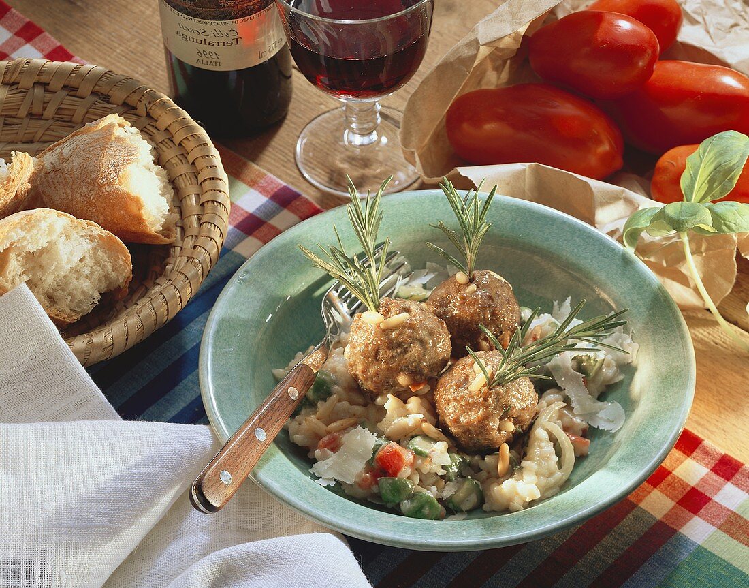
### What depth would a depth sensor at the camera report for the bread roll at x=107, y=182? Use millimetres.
roughly 636 mm

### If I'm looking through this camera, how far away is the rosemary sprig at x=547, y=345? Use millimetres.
roughly 551 mm

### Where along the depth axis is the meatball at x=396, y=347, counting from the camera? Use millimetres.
roughly 569 mm

